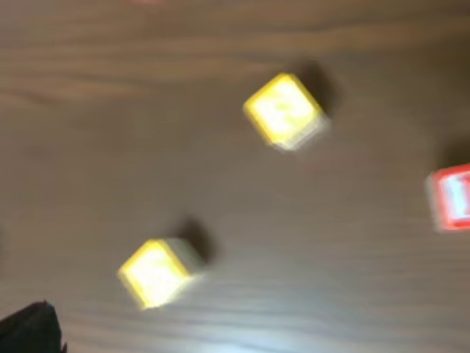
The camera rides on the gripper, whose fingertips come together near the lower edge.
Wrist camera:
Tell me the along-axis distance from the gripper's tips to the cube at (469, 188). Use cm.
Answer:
About 12.0 cm.
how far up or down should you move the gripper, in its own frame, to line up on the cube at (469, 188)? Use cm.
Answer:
2.4 cm down.
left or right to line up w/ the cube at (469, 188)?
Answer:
Right.
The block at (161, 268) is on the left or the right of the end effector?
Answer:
Left.
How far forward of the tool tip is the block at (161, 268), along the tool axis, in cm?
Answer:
About 14.0 cm.
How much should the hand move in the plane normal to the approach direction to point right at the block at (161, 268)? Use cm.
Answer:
6.3 cm left, then 8.7 cm down.
